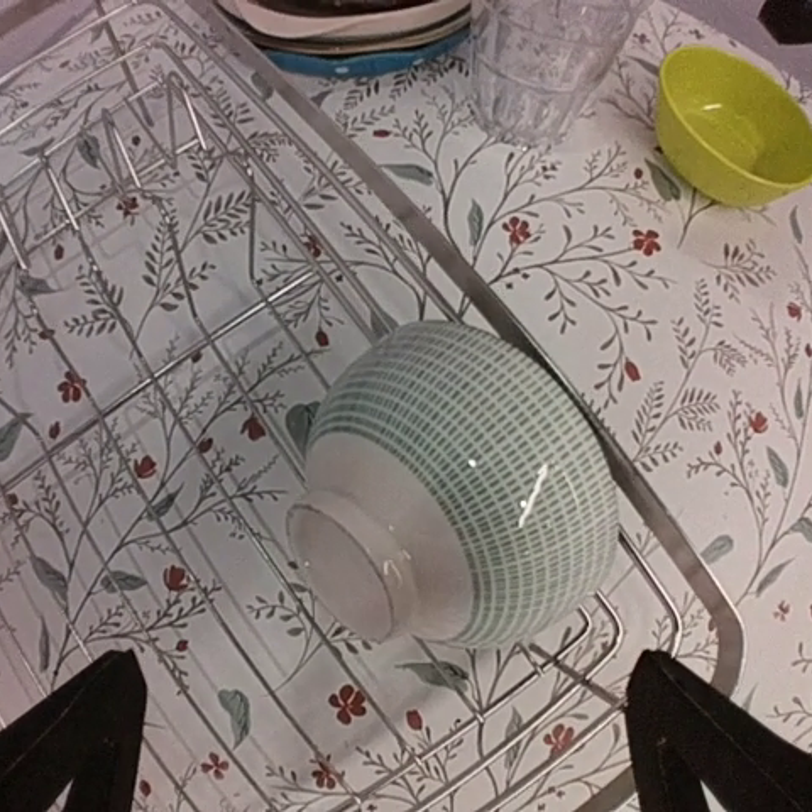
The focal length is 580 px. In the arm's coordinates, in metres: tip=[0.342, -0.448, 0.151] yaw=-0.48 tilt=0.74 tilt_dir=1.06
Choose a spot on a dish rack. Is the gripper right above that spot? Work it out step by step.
Dish rack: at (149, 252)
Where the gripper would land: (380, 648)
Offset right in the image ≈ -0.121 m
Offset up in the image ≈ 0.180 m
Image right, in the arm's axes = (cos(yaw), sin(yaw)) = (cos(-0.48), sin(-0.48)) = (0.887, -0.462)
Image up, in the arm's axes = (-sin(yaw), cos(yaw)) = (0.462, 0.887)
Move = offset right × image right + offset up × image up = -0.121 × (0.887, -0.462) + 0.180 × (0.462, 0.887) = (-0.024, 0.216) m
New position = tip + move = (0.342, -0.448) + (-0.024, 0.216) = (0.318, -0.232) m
Distance to move = √((-0.024)² + 0.216²) = 0.217 m
Lined up (within 0.02 m)? 0.217 ≥ 0.02, so no
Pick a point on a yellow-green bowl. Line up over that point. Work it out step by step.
Yellow-green bowl: at (736, 136)
Where the gripper would land: (380, 648)
Offset right in the image ≈ 0.237 m
Offset up in the image ≈ 0.274 m
Image right, in the arm's axes = (cos(yaw), sin(yaw)) = (cos(-0.48), sin(-0.48)) = (0.887, -0.462)
Image up, in the arm's axes = (-sin(yaw), cos(yaw)) = (0.462, 0.887)
Move = offset right × image right + offset up × image up = 0.237 × (0.887, -0.462) + 0.274 × (0.462, 0.887) = (0.337, 0.134) m
New position = tip + move = (0.342, -0.448) + (0.337, 0.134) = (0.679, -0.314) m
Distance to move = √(0.337² + 0.134²) = 0.363 m
Lined up before moving (within 0.02 m)? 0.363 ≥ 0.02, so no
